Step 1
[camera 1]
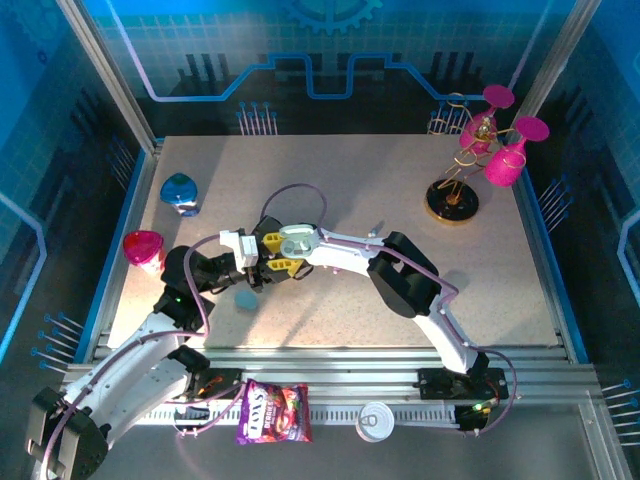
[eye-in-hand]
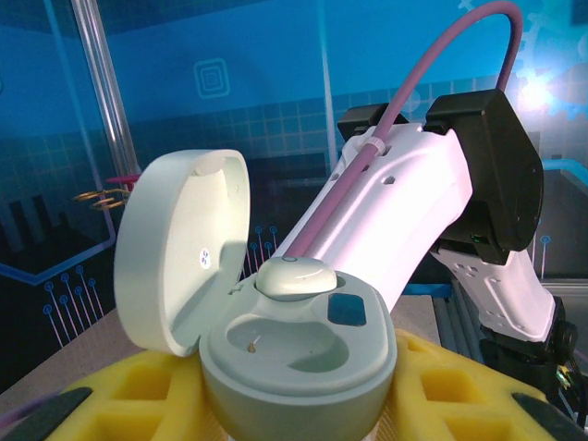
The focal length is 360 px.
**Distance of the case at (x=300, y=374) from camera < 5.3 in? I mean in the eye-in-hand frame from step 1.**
Yes.

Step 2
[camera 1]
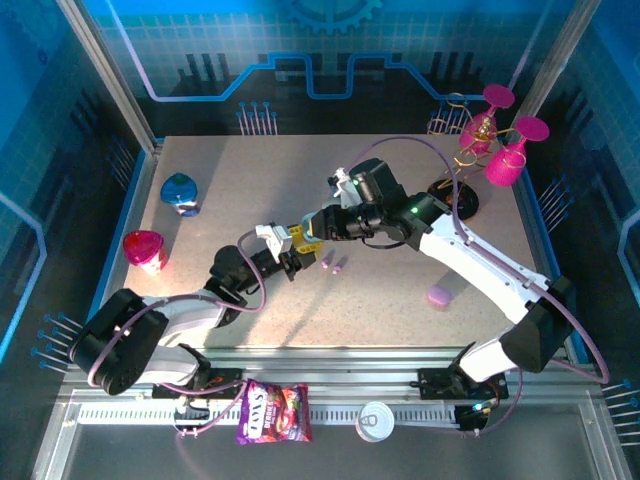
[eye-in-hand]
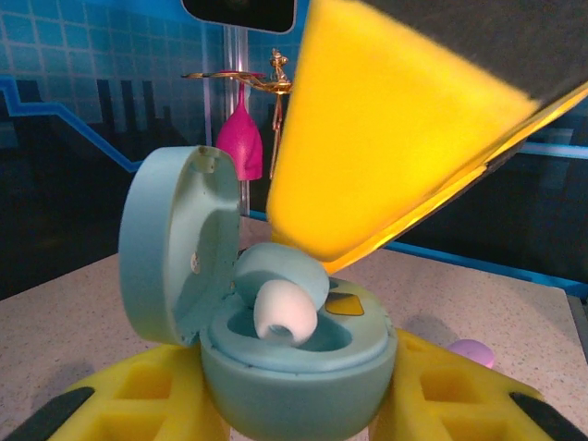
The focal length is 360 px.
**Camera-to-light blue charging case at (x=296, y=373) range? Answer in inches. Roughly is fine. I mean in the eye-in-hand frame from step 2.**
Around 2 in.

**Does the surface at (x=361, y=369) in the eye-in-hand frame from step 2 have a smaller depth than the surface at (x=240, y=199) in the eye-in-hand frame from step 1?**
Yes.

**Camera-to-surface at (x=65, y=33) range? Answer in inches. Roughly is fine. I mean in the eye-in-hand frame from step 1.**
Around 29 in.

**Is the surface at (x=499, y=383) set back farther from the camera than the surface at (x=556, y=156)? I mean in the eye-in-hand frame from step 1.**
No.

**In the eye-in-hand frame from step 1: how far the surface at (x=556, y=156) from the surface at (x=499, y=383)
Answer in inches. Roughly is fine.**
Around 29 in.

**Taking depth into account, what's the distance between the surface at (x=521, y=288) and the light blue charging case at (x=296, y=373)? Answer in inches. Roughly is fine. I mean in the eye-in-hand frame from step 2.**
Around 25 in.

